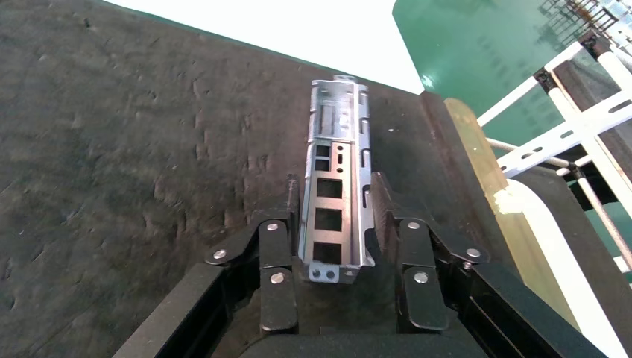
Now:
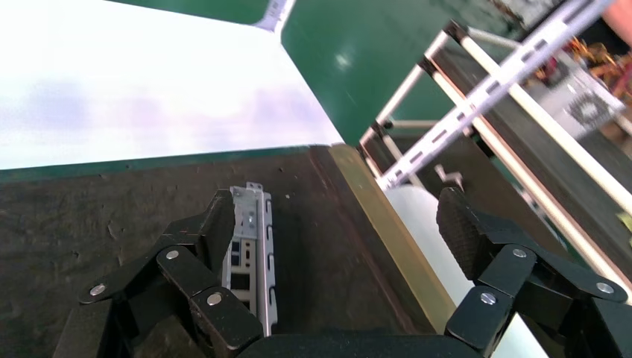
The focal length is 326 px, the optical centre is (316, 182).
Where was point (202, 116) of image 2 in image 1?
[302, 50]
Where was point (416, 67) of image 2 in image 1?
[530, 80]
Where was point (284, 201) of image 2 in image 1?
[386, 132]
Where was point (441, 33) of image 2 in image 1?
[573, 46]
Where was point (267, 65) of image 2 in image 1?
[377, 26]
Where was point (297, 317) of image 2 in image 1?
[381, 258]
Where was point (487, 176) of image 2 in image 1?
[575, 226]
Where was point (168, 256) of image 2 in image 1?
on the gripper
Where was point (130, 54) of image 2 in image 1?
out of view
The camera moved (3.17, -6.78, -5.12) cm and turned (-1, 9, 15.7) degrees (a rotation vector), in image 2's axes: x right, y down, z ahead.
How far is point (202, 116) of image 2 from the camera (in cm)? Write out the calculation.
Same point in image 1: (302, 50)
Lens distortion: small
Corrected for the turn = (302, 50) rotated by (1, -9, -15.7) degrees = (213, 56)
Parallax in y = 56 − 116 = -60 px
Pixels from centre = 56 − 182 = -126 px
Depth = (focal length × move down − pixels from centre × move ahead) / parallax = (326 × (-6.78) − (-126) × (-5.12)) / (-60) = (-2210.28 − 645.12) / (-60) = -2855.4 / (-60) = 47.6 cm
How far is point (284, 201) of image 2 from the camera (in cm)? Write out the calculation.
Same point in image 1: (386, 132)
Lens distortion: small
Corrected for the turn = (386, 132) rotated by (1, -9, -15.7) degrees = (318, 117)
Parallax in y = 117 − 201 = -84 px
Pixels from centre = 117 − 182 = -65 px
Depth = (focal length × move down − pixels from centre × move ahead) / parallax = (326 × (-6.78) − (-65) × (-5.12)) / (-84) = (-2210.28 − 332.8) / (-84) = -2543.08 / (-84) = 30.3 cm
